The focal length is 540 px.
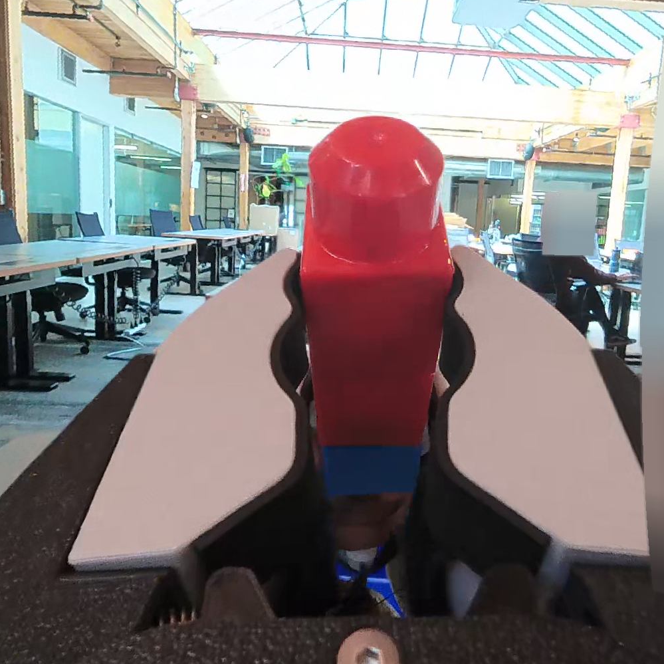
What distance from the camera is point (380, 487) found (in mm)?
170

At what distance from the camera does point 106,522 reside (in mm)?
71

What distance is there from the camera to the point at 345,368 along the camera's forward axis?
0.431 feet

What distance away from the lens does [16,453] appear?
81.7 cm

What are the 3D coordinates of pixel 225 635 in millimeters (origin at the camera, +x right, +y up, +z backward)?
(-10, -29, -55)

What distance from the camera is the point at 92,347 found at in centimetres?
415.8

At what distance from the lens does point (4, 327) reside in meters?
3.16

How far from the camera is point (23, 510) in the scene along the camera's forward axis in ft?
0.24

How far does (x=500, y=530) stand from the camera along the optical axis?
0.07 metres

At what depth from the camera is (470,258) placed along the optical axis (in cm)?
11.7
